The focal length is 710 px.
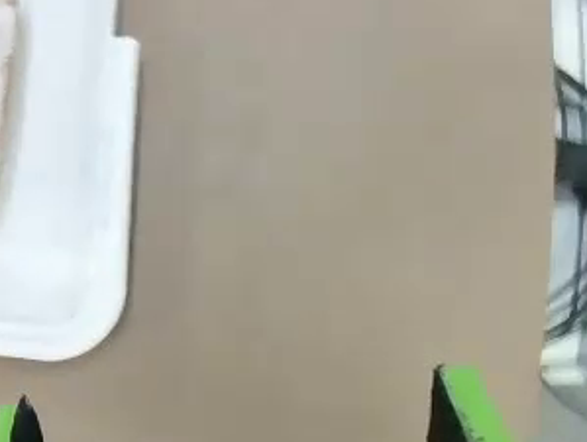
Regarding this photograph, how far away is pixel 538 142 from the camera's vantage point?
41.0 cm

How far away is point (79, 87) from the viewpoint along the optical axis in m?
0.38

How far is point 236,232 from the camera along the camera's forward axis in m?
0.40

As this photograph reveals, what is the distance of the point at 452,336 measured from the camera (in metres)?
0.41

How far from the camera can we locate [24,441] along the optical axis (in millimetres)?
123

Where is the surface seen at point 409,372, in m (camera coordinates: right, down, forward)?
(0.070, 0.088, 0.411)

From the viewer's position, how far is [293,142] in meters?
0.40

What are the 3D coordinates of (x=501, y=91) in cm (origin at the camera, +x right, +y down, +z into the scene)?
(12.5, -7.5, 40.7)

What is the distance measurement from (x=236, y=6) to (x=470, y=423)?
32.0cm

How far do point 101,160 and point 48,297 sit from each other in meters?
0.09

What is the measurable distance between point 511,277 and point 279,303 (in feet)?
0.46

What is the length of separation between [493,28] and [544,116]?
0.06 meters

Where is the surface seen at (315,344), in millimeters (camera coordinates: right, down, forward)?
(13, 71, 405)

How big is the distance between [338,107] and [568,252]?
25.4 cm

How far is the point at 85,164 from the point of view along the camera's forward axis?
0.38m

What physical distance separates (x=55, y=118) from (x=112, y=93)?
42 mm

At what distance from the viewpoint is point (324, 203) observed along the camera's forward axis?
1.317 feet

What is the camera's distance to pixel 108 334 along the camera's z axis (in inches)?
15.56
